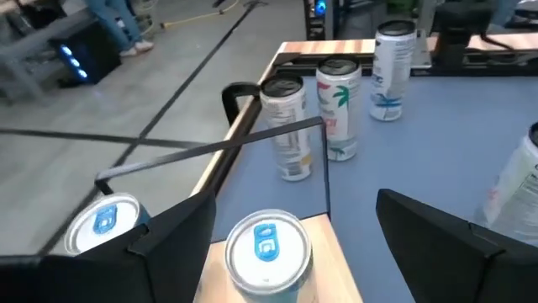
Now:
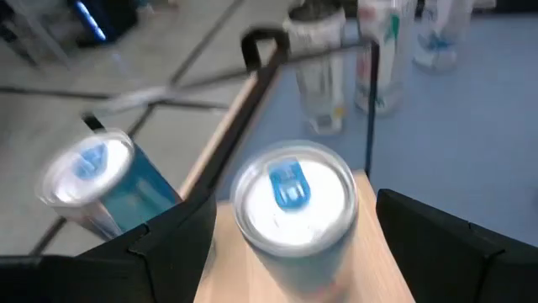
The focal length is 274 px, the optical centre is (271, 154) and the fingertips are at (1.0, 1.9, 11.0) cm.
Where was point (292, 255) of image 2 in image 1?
[263, 292]
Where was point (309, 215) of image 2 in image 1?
[277, 264]
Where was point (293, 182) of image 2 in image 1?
[268, 239]
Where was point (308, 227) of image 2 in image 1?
[275, 273]
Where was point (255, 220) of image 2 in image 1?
[238, 268]
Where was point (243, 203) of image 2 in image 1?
[228, 254]
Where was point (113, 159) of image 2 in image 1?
[122, 217]
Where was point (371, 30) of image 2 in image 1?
[327, 98]
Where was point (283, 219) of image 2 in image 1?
[259, 266]
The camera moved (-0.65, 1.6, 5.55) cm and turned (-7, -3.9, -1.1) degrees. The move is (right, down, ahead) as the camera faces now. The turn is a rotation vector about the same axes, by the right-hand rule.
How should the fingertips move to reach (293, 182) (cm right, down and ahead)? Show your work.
Match in image 1: (268, 239)
Lens distortion: too large to triangulate
Estimated depth ≈ 11.7 cm
Right of the camera = (x − centre x) × depth ÷ focal length = (293 − 271) × 11.7 ÷ 274 = 0.9 cm
Down from the camera = (y − centre y) × depth ÷ focal length = (182 − 154) × 11.7 ÷ 274 = 1.2 cm
From the fingertips = (right, down, depth) − fingertips = (0.9, 1.2, 11.7) − (1.0, 1.9, 11.0) = (-0.1, -0.7, 0.7) cm
Would closing now pinch that exact spot? maybe
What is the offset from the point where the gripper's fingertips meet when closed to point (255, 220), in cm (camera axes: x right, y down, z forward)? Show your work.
Match in image 1: (238, 268)
Lens distortion: small
Without the rotation = (238, 268) rotated by (7, 3.9, 1.1) degrees = (256, 229)
Parallax in y = 229 − 220 = 9 px, too small to triangulate
Estimated depth ≈ 11.3 cm
Right of the camera = (x − centre x) × depth ÷ focal length = (255 − 271) × 11.3 ÷ 274 = -0.7 cm
Down from the camera = (y − centre y) × depth ÷ focal length = (220 − 154) × 11.3 ÷ 274 = 2.7 cm
From the fingertips = (right, down, depth) − fingertips = (-0.7, 2.7, 11.3) − (1.0, 1.9, 11.0) = (-1.7, 0.8, 0.3) cm
Would closing now pinch that exact spot? yes
